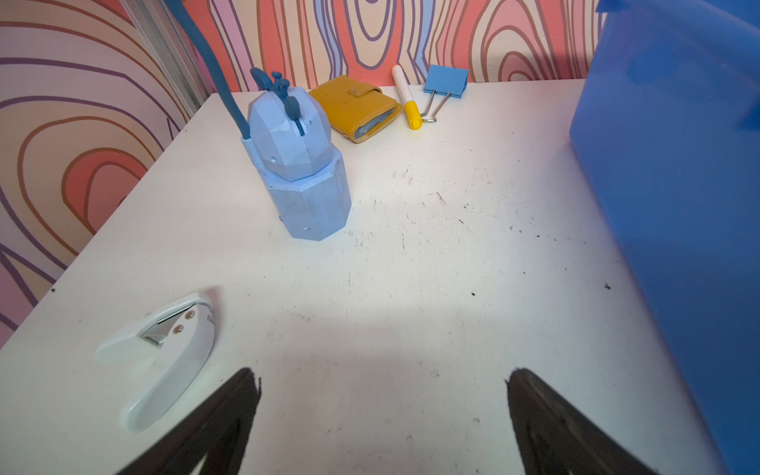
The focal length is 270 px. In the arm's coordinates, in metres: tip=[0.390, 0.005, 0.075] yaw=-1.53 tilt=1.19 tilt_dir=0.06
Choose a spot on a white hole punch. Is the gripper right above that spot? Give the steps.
White hole punch: pixel (165, 349)
Where the gripper would land: (387, 417)
Error right in the image ≈ -0.124 m
Error up in the image ≈ 0.028 m
Image right, in the arm's axes = (cos(yaw), sin(yaw)) = (cos(-1.53), sin(-1.53)) = (0.041, -0.999)
Image up, in the arm's axes = (-sin(yaw), cos(yaw)) = (0.999, 0.041)
Move = error right × image right + error up × image up = -0.124 × (0.041, -0.999) + 0.028 × (0.999, 0.041) = (0.023, 0.125) m
Target = tip + move = (0.390, 0.005) + (0.023, 0.125) = (0.413, 0.130) m
Length of the move = √(0.023² + 0.125²) = 0.127 m
Lined up (within 0.02 m)? 0.127 ≥ 0.02, so no
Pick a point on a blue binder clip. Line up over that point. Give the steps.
Blue binder clip: pixel (446, 80)
Where the gripper would land: (387, 417)
Error right in the image ≈ 0.083 m
Error up in the image ≈ 0.340 m
Image right, in the arm's axes = (cos(yaw), sin(yaw)) = (cos(-1.53), sin(-1.53)) = (0.041, -0.999)
Image up, in the arm's axes = (-sin(yaw), cos(yaw)) = (0.999, 0.041)
Move = error right × image right + error up × image up = 0.083 × (0.041, -0.999) + 0.340 × (0.999, 0.041) = (0.343, -0.069) m
Target = tip + move = (0.390, 0.005) + (0.343, -0.069) = (0.733, -0.064) m
Length of the move = √(0.343² + (-0.069)²) = 0.350 m
Lined up before moving (within 0.02 m)? 0.350 ≥ 0.02, so no
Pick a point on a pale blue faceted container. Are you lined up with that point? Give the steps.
Pale blue faceted container: pixel (295, 165)
Where the gripper would land: (387, 417)
Error right in the image ≈ -0.052 m
Error up in the image ≈ 0.114 m
Image right, in the arm's axes = (cos(yaw), sin(yaw)) = (cos(-1.53), sin(-1.53)) = (0.041, -0.999)
Image up, in the arm's axes = (-sin(yaw), cos(yaw)) = (0.999, 0.041)
Move = error right × image right + error up × image up = -0.052 × (0.041, -0.999) + 0.114 × (0.999, 0.041) = (0.112, 0.057) m
Target = tip + move = (0.390, 0.005) + (0.112, 0.057) = (0.502, 0.062) m
Length of the move = √(0.112² + 0.057²) = 0.126 m
Lined up (within 0.02 m)? 0.126 ≥ 0.02, so no
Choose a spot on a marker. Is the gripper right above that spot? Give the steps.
Marker: pixel (404, 97)
Where the gripper would land: (387, 417)
Error right in the image ≈ 0.028 m
Error up in the image ≈ 0.309 m
Image right, in the arm's axes = (cos(yaw), sin(yaw)) = (cos(-1.53), sin(-1.53)) = (0.041, -0.999)
Image up, in the arm's axes = (-sin(yaw), cos(yaw)) = (0.999, 0.041)
Move = error right × image right + error up × image up = 0.028 × (0.041, -0.999) + 0.309 × (0.999, 0.041) = (0.310, -0.015) m
Target = tip + move = (0.390, 0.005) + (0.310, -0.015) = (0.700, -0.010) m
Length of the move = √(0.310² + (-0.015)²) = 0.310 m
Lined up (within 0.02 m)? 0.310 ≥ 0.02, so no
